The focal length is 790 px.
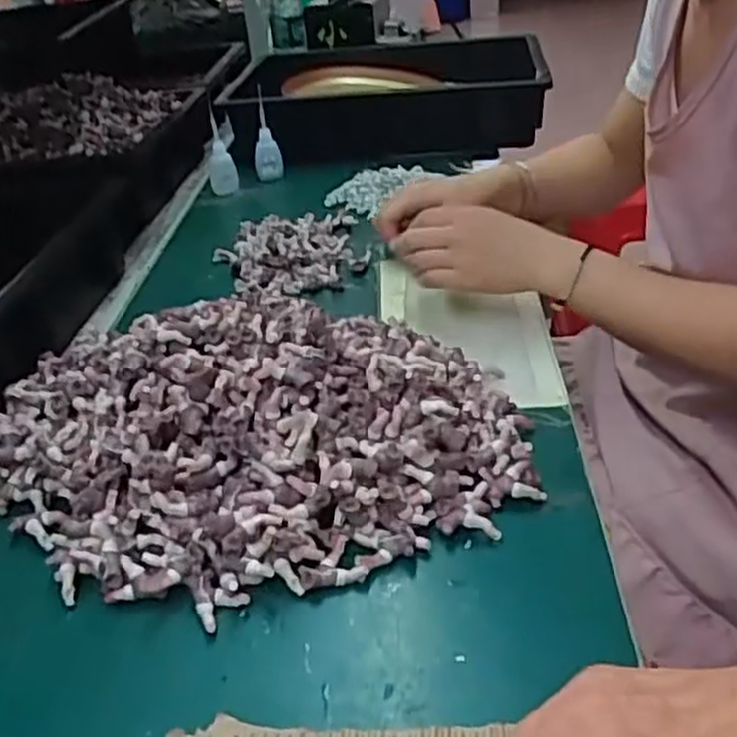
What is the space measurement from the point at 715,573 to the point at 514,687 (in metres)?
0.355

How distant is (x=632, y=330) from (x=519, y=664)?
30.5 centimetres

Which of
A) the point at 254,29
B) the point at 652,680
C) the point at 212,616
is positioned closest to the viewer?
the point at 652,680

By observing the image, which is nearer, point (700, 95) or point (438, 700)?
point (438, 700)

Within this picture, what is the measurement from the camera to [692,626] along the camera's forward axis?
0.689 m

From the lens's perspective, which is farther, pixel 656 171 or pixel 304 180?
pixel 304 180

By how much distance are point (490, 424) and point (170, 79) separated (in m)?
1.073

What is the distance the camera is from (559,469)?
0.516 metres

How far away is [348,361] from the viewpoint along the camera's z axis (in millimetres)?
546

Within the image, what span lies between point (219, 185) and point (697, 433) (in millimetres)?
626

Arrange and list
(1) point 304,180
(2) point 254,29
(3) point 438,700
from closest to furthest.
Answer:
(3) point 438,700, (1) point 304,180, (2) point 254,29

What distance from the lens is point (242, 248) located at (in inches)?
32.08

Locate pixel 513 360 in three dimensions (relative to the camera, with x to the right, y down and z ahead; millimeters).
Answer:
(114, -7, 624)

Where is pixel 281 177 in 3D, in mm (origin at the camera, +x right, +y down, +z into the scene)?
(-115, -251, 1041)

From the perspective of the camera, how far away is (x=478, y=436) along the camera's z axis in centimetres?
52.8

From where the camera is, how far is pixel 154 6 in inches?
60.21

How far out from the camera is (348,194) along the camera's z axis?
943mm

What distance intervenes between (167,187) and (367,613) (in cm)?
69.4

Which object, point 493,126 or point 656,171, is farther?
point 493,126

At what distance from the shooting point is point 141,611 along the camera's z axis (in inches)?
17.48

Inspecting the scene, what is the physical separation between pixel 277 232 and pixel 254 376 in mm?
358

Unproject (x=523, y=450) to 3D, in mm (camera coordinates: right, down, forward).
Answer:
(98, 52, 499)

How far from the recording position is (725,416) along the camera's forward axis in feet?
2.170
